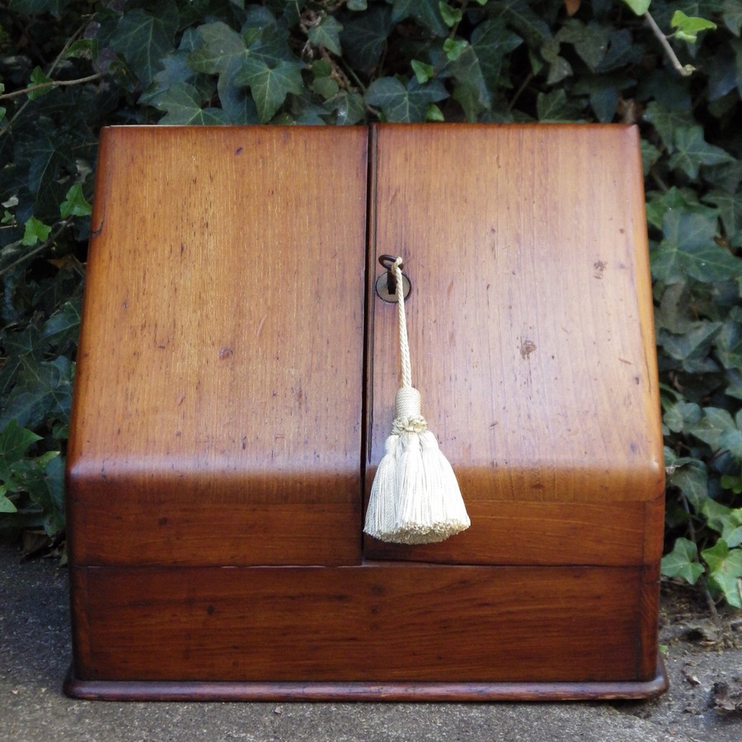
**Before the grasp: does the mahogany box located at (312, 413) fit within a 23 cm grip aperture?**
No

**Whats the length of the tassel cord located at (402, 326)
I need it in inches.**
Around 3 in

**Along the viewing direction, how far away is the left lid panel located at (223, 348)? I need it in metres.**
Around 0.89 m

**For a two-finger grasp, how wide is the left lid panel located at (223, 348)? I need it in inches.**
Around 7 in

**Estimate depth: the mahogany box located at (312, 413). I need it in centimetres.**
Around 88 cm

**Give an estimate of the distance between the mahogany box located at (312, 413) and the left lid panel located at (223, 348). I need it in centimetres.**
Around 7 cm

